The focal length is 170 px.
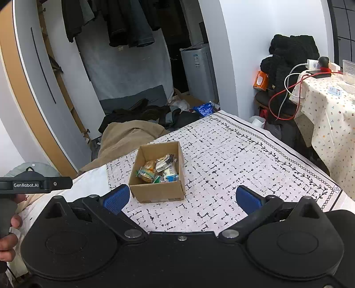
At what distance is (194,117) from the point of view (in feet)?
5.582

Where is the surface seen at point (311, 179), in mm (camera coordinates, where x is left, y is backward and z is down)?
(-423, -408, 114)

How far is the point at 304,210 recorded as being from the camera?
0.068 meters

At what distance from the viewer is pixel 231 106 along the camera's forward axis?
122.4 cm

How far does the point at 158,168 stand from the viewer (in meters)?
0.570

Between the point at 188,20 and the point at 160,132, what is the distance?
174.8 cm

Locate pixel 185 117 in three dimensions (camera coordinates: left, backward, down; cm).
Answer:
(-4.1, -177.0, -29.4)

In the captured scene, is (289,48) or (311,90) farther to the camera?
(289,48)

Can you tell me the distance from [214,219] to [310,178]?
13.59 inches

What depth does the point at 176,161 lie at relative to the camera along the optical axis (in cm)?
64.2

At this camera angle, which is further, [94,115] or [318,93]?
[94,115]

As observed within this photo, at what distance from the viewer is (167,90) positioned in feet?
7.330

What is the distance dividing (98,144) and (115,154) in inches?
50.52

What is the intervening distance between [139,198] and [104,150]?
26.90 inches

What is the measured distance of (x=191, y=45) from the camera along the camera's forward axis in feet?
6.793

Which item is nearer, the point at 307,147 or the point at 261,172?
the point at 261,172

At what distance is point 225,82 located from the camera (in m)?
1.146
